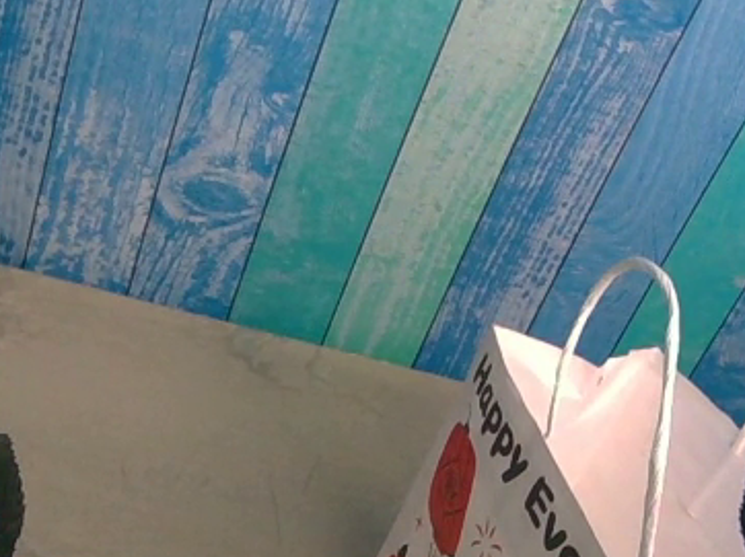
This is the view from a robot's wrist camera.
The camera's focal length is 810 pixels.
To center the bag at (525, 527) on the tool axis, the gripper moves 58 millimeters right and 189 millimeters down.
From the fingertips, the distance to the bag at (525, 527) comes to 248 millimeters.
